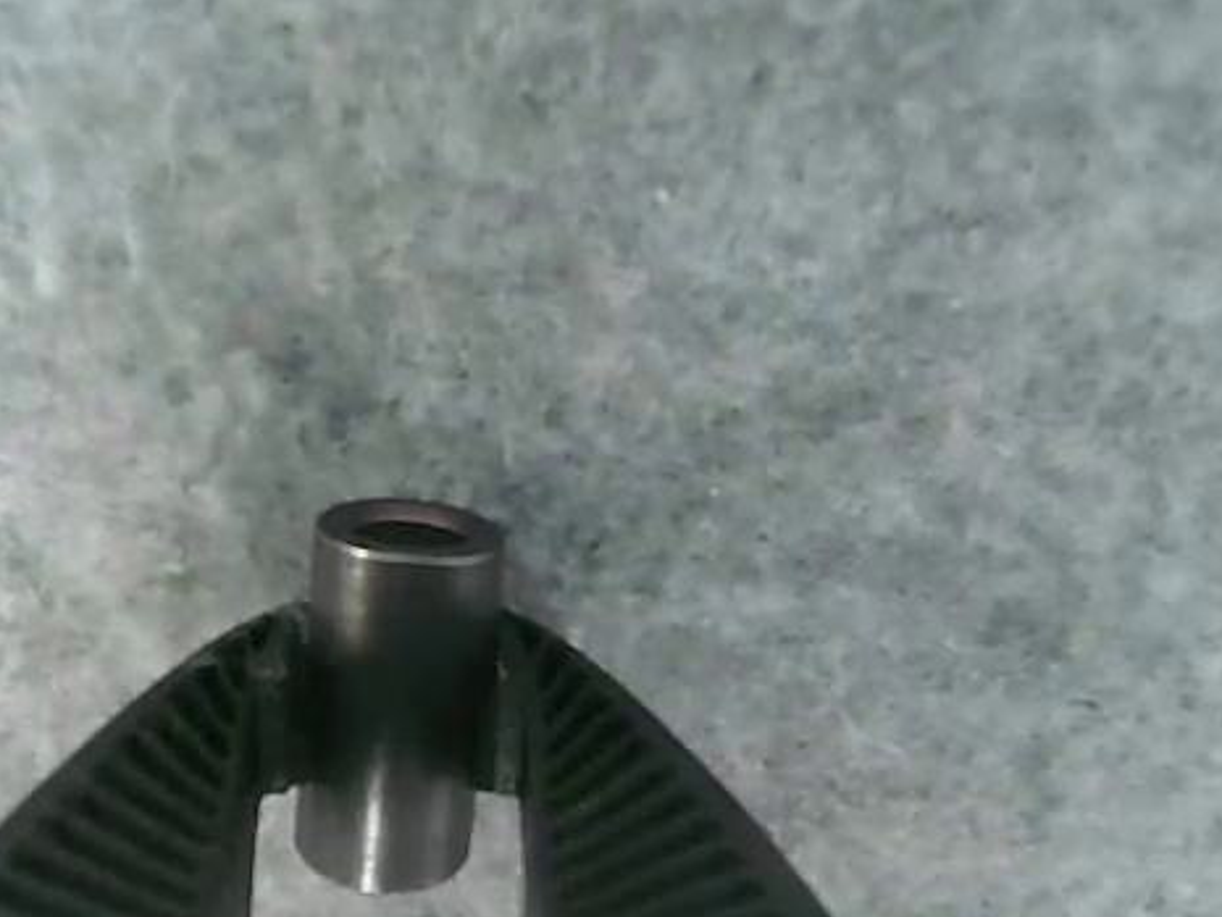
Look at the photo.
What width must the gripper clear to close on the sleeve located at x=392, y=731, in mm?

That'd be about 19 mm.

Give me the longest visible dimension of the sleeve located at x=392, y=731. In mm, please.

That's around 38 mm.

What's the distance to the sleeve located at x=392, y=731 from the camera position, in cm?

I'd estimate 11.2 cm.

